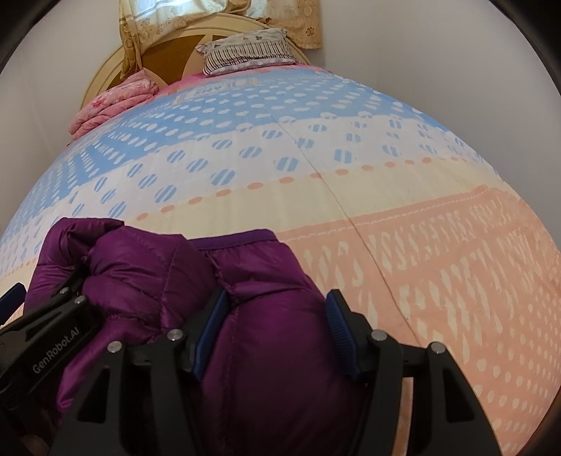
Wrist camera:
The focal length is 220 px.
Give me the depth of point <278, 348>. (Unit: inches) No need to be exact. 4 in
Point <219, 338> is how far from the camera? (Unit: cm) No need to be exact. 9 cm
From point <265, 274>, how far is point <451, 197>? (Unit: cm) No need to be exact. 22 cm
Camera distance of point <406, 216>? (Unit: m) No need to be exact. 0.17 m
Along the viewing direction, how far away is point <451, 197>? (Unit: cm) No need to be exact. 18 cm
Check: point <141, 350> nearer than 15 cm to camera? Yes
